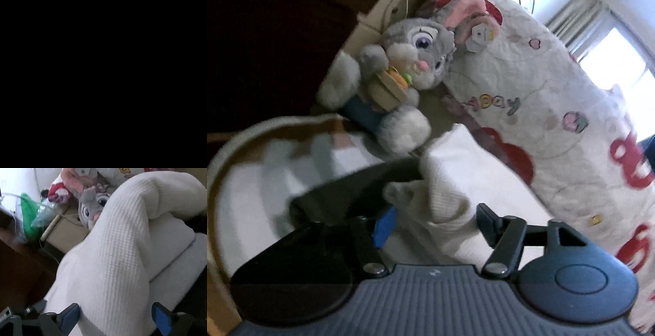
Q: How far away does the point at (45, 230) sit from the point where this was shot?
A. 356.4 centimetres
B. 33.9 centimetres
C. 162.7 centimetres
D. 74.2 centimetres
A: D
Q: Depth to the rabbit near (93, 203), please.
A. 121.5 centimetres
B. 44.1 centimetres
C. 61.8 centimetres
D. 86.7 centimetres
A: C
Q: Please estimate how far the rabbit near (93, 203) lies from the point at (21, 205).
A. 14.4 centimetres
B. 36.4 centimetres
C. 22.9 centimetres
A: B
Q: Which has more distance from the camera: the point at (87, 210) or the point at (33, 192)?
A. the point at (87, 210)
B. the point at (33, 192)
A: B
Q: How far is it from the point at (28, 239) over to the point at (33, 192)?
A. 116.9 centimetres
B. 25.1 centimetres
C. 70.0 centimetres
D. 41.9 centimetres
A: D
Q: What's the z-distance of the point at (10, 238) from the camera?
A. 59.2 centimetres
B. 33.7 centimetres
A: A
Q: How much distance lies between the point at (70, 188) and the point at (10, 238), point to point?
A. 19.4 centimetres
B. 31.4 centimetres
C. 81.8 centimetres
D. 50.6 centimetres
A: B
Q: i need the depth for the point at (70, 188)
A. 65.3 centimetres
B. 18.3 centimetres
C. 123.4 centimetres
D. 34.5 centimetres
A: A
